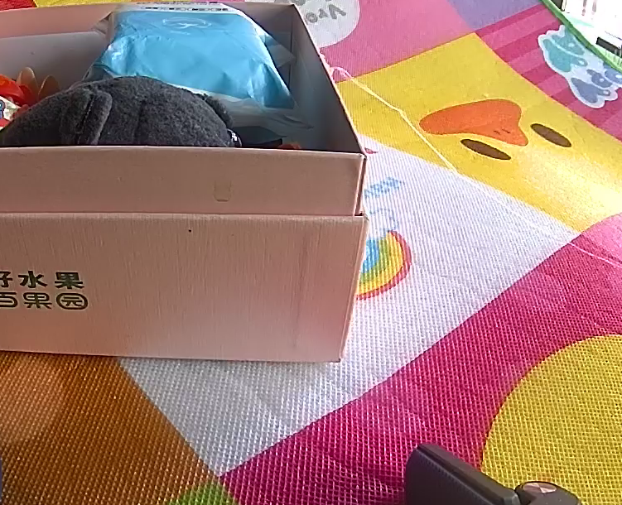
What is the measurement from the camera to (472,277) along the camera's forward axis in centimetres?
22.8

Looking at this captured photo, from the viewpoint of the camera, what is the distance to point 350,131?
0.168 meters

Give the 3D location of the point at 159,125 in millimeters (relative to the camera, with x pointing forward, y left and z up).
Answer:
(159, 39, 34)

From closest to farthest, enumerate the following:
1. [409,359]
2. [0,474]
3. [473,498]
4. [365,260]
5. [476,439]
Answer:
1. [473,498]
2. [0,474]
3. [476,439]
4. [409,359]
5. [365,260]

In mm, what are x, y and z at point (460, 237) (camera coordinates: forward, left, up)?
(249, -62, 7)

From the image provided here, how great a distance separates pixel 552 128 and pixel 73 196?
357mm

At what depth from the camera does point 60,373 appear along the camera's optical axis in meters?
0.168

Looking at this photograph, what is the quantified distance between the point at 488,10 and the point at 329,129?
366 millimetres

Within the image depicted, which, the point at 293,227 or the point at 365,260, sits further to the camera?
the point at 365,260

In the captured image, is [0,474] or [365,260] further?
[365,260]

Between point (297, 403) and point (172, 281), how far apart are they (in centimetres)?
4.9

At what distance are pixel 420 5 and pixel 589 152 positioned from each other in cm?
17.5

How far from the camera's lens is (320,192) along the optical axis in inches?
5.96

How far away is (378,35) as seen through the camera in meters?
0.436

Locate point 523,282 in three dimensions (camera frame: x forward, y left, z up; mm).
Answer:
(227, -82, -10)

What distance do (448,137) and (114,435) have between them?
267mm

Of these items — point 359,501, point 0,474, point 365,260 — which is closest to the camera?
point 0,474

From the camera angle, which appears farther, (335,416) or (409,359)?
(409,359)

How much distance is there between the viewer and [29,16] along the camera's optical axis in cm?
29.1

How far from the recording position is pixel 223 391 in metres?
0.171

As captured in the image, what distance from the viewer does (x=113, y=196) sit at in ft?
0.479

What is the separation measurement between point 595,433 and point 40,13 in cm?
31.8

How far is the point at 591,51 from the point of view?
0.493m
